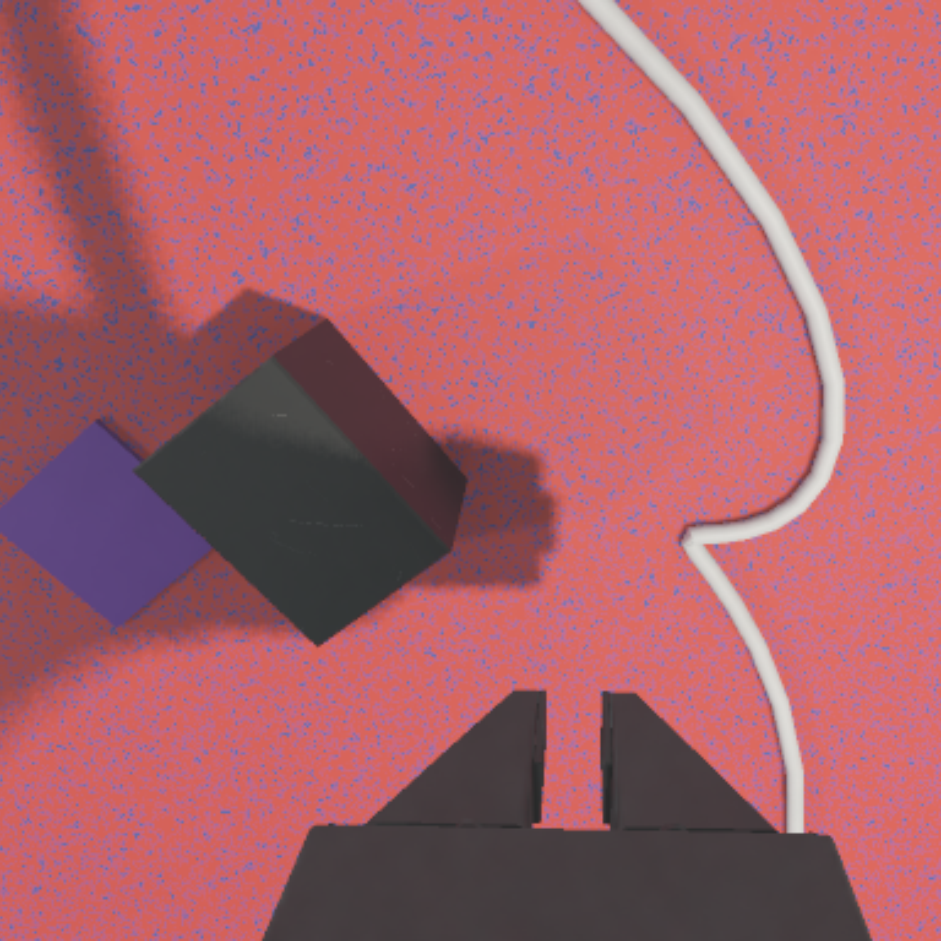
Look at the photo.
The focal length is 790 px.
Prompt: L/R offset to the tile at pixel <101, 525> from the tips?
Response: Left: 154 millimetres.

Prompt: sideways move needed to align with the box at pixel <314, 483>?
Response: Left: 66 millimetres.

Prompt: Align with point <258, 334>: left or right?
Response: Left.

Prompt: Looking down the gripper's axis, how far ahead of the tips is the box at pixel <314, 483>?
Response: 32 millimetres.

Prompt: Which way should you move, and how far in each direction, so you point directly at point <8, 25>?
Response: Left: 149 millimetres, up: 157 millimetres.

